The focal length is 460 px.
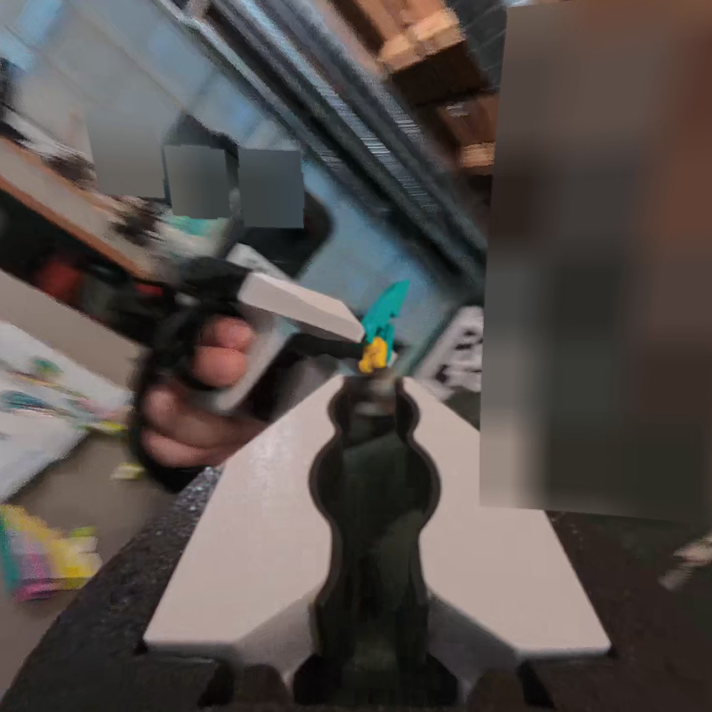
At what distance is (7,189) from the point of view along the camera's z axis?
143.7 centimetres

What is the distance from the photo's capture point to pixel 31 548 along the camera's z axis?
0.207 m

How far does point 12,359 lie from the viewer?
1.262 ft

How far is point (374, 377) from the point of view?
16.2cm

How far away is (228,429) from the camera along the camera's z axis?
0.235 metres

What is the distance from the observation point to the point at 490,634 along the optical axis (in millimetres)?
58

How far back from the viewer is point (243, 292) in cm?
20.0

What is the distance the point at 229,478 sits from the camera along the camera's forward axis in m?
0.091
